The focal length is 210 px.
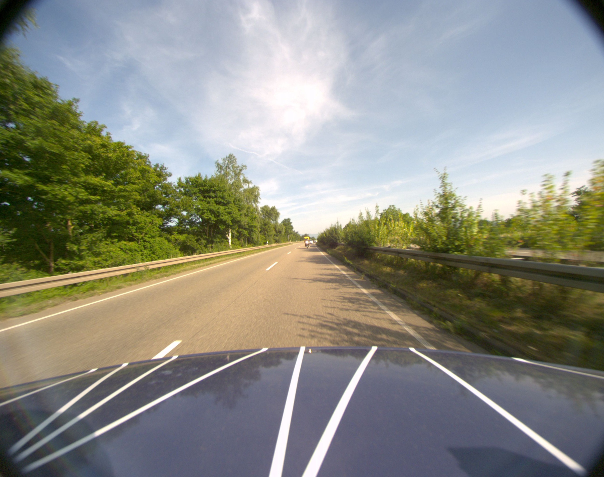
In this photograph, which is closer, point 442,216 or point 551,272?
point 551,272

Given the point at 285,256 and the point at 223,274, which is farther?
the point at 285,256

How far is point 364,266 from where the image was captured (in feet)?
34.6

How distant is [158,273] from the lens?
10.1 m

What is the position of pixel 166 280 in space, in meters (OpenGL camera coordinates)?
(-6.18, -1.77, -9.60)

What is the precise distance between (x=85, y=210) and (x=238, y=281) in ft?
23.4

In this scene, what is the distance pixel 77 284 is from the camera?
20.9 ft

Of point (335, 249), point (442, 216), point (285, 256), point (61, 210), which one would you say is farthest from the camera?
point (335, 249)

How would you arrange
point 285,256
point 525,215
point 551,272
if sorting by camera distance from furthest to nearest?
point 285,256 > point 525,215 > point 551,272

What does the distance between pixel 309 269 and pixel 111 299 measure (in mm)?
8116

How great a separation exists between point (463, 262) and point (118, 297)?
32.2 ft

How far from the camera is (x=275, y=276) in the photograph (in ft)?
31.5

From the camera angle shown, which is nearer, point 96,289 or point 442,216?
point 442,216

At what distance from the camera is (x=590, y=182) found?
3.01 m

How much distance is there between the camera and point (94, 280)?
6886 mm

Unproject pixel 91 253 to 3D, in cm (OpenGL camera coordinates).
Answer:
(-979, -61, -982)

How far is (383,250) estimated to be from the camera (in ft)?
30.9

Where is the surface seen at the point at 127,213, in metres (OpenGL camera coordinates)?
(-8.46, 1.32, -10.19)

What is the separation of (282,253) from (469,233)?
20724 millimetres

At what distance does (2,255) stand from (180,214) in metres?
8.36

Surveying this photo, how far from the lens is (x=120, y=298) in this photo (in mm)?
6693

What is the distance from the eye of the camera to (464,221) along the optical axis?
5473 mm

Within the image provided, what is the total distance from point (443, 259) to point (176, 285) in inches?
361
